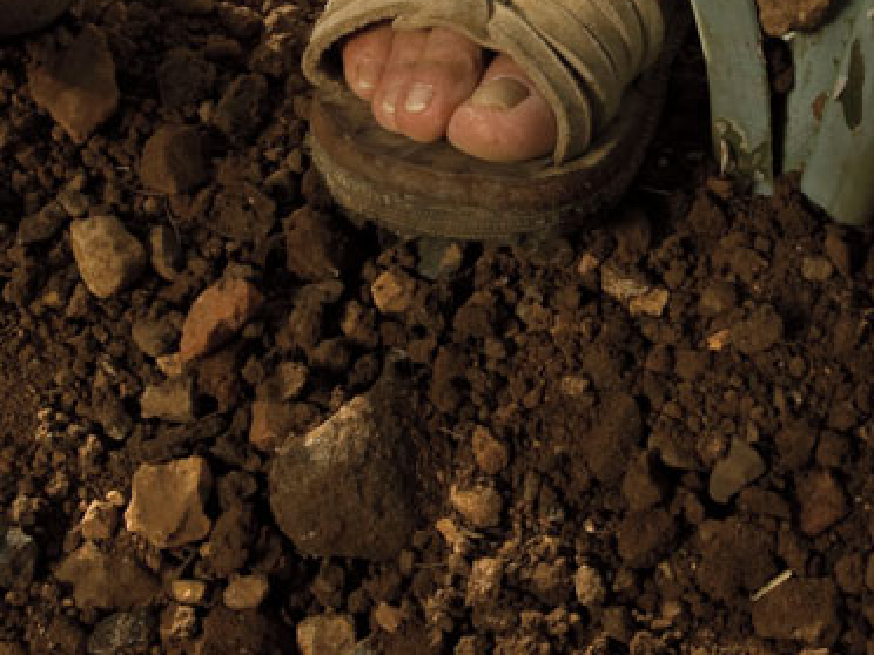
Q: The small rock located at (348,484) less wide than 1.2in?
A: no
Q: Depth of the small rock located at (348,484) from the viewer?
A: About 0.595m from the camera.
